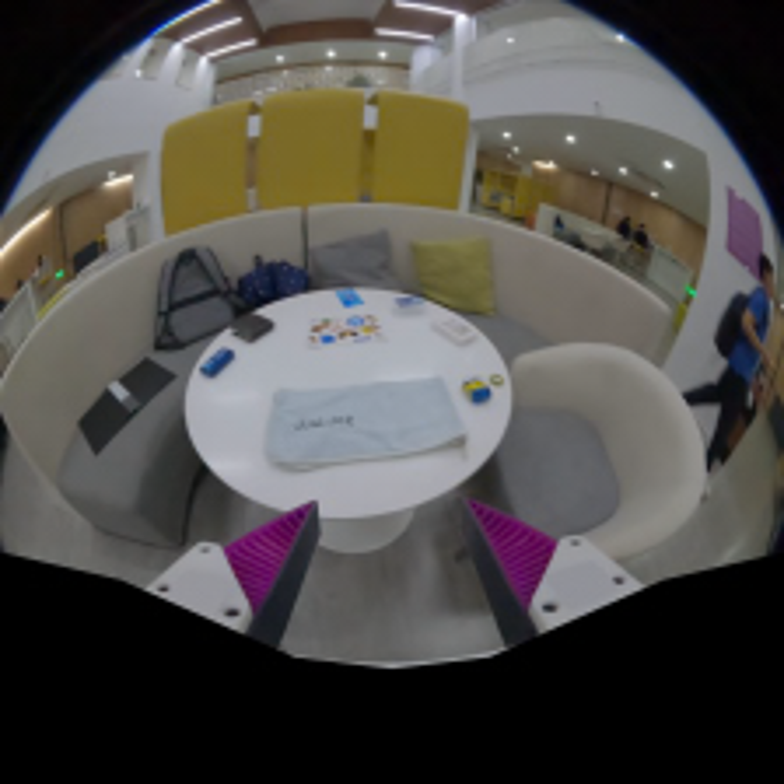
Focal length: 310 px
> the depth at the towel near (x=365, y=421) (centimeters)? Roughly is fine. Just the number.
59
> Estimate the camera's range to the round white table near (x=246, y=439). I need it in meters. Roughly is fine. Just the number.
0.54
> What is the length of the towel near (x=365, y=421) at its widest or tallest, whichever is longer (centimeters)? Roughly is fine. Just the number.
38
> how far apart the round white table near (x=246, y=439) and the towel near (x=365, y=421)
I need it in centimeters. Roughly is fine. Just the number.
24
